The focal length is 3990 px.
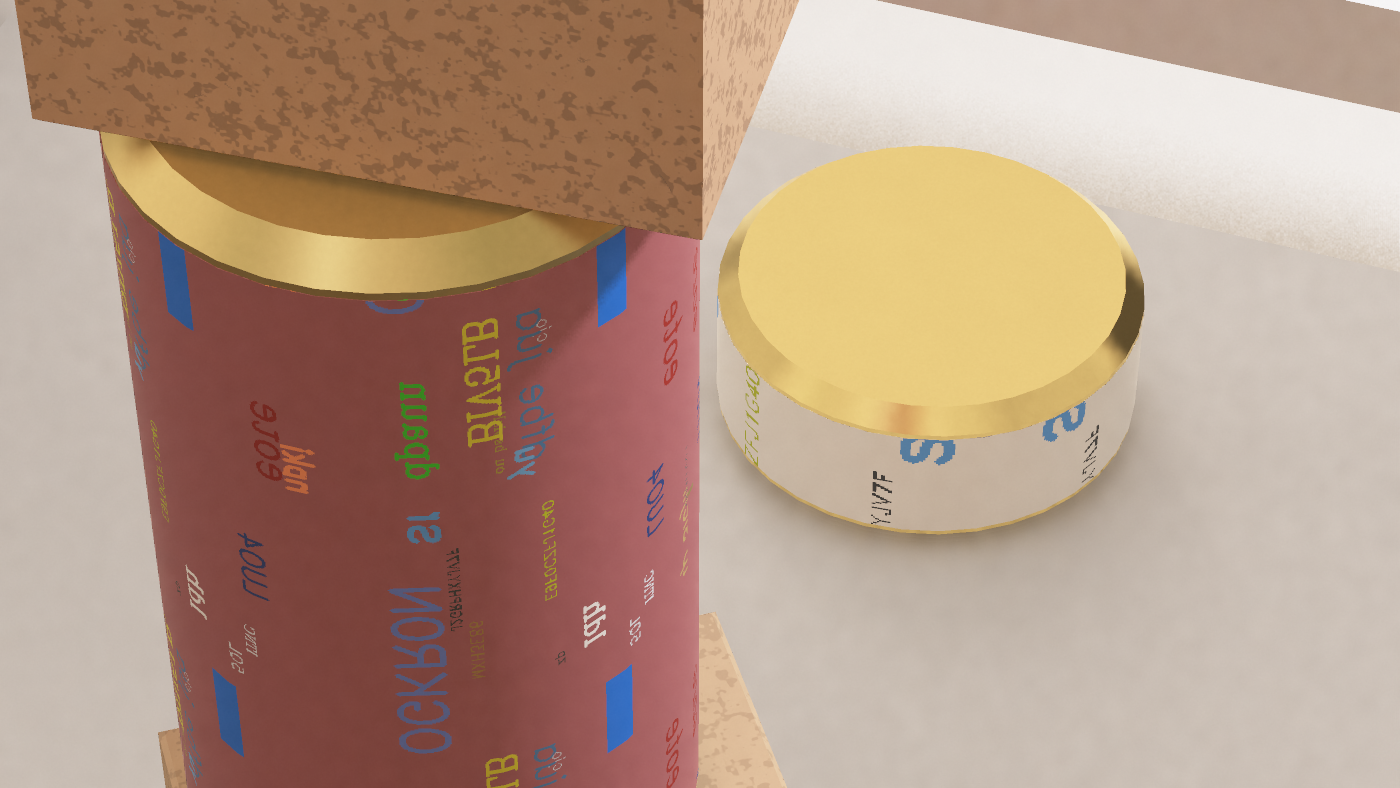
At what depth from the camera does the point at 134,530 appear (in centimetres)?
78.9

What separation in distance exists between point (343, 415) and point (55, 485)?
38.1 cm

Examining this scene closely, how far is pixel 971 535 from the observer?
0.788m

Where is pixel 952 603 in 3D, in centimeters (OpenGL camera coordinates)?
(4.9, -4.1, -77.5)

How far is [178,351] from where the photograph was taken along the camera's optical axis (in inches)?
17.10

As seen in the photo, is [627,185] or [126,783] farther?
[126,783]

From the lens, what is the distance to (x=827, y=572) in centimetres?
78.1

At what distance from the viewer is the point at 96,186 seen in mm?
863

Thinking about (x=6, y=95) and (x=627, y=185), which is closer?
(x=627, y=185)

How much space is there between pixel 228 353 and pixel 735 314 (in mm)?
363

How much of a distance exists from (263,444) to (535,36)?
0.062 m

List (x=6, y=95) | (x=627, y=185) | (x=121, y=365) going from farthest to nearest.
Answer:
(x=6, y=95), (x=121, y=365), (x=627, y=185)

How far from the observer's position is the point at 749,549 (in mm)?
785

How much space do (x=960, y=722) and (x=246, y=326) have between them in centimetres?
35.1

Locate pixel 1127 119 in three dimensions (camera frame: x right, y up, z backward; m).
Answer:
(0.097, 0.062, -0.905)

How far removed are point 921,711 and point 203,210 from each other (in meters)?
0.357

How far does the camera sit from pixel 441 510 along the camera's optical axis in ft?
1.435

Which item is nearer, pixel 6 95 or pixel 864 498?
pixel 864 498

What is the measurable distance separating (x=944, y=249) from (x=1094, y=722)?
104 millimetres

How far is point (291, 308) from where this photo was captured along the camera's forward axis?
1.372 ft

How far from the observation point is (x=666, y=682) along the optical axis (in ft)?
1.584

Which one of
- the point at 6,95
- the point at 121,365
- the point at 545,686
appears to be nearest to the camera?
the point at 545,686

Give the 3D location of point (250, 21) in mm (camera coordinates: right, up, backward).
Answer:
(-46, 38, -409)
